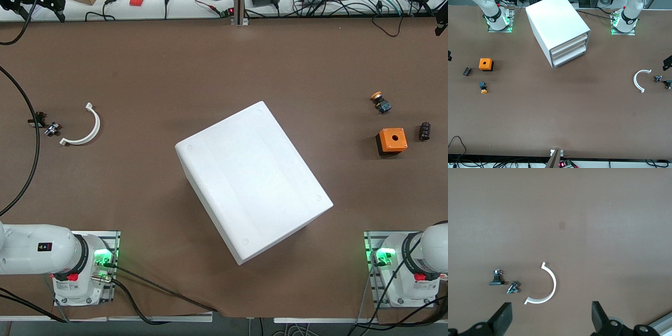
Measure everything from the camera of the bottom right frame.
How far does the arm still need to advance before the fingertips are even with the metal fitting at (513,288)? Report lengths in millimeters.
389
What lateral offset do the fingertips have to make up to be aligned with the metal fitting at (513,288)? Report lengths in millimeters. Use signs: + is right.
-188
